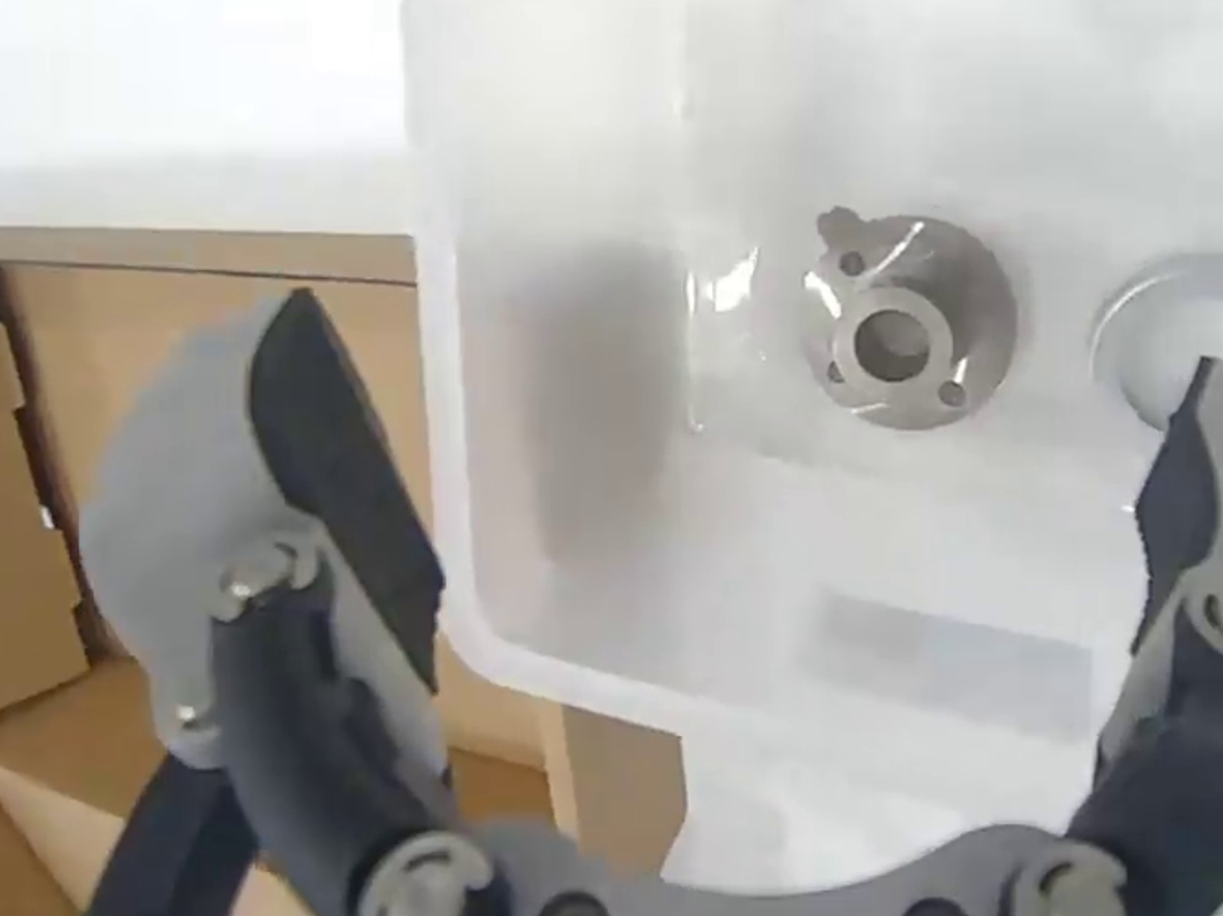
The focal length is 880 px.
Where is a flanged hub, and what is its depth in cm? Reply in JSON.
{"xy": [906, 336], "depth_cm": 21.5}
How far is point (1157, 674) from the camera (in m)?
0.083
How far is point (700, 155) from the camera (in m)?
0.234
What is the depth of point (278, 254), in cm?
24.7
